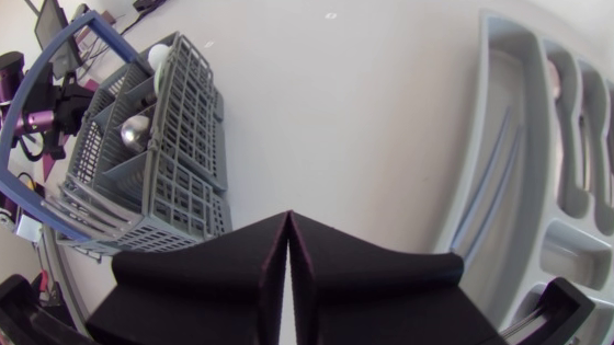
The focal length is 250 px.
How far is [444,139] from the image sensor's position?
0.720 ft

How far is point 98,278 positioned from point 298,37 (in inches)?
18.94

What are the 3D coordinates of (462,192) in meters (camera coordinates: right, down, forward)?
(0.111, 0.016, 0.154)

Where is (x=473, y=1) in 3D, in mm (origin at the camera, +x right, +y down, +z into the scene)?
(309, -295, 293)

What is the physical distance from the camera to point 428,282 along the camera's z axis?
0.043 meters

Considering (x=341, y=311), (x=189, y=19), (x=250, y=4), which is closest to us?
(x=341, y=311)

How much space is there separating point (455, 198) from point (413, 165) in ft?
0.225

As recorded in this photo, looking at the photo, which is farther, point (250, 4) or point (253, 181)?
point (250, 4)

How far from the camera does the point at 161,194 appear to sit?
155mm

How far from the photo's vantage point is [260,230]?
0.075 meters

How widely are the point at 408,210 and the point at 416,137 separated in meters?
0.074

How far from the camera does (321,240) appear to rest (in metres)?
0.067

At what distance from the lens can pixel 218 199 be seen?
0.760 ft

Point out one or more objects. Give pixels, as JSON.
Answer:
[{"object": "organizer", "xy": [521, 131]}, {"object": "basket", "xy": [159, 175]}]

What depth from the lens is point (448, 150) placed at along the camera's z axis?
0.702 ft

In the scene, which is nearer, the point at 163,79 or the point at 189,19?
the point at 163,79

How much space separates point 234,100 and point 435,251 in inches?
11.41

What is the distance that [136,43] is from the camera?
22.40 inches
